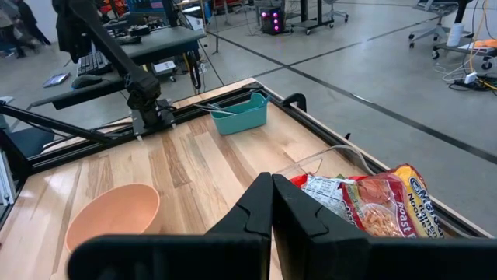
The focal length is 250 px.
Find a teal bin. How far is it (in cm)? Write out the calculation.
Location: (249, 119)
Opposite edges: (216, 127), (267, 105)
Apparent size = sqrt((267 - 216)**2 + (127 - 105)**2) = 56 px
Real size ~ 14.7 cm
Distance = focal length * real size / apparent size = 250 * 14.7 / 56 = 65.6 cm
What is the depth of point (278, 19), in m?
4.840
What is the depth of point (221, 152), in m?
0.636
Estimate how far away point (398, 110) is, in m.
2.228
